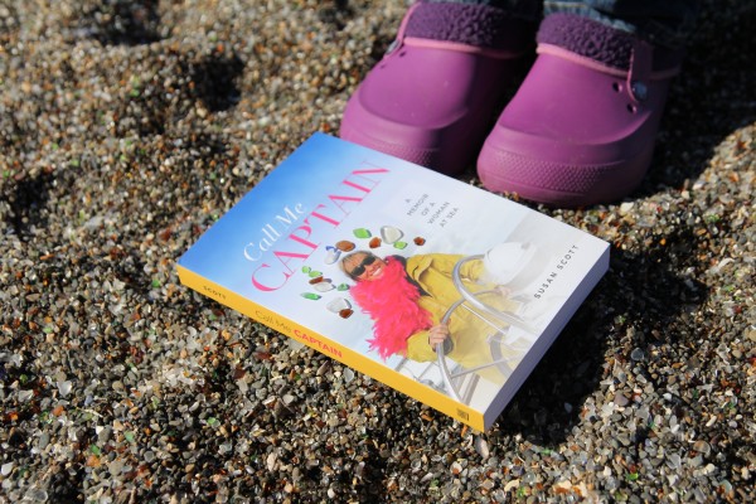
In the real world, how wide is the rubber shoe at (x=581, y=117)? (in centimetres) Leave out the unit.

11.0

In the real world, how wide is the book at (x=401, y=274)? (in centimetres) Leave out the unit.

11.3

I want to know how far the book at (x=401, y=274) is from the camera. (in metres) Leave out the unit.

0.706

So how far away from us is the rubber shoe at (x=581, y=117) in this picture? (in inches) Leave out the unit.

29.8

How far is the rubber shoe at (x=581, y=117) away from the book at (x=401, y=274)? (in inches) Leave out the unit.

5.7

